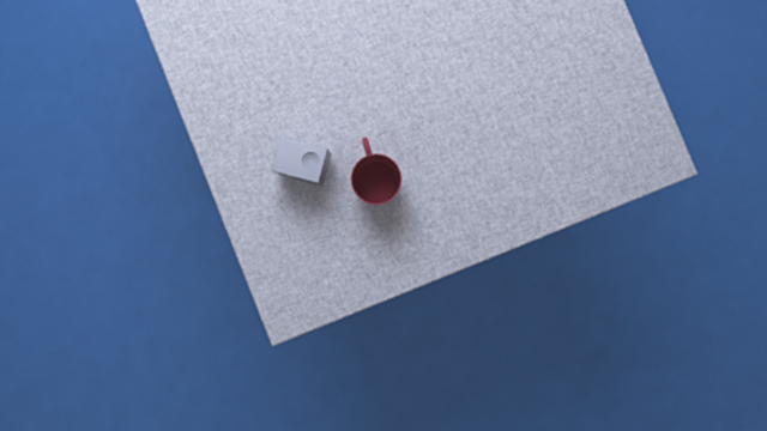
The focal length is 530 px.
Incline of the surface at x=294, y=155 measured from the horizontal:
0°
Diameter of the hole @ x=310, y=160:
0.03m
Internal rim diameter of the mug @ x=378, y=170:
0.08m
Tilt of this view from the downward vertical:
2°
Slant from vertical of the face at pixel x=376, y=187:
90°
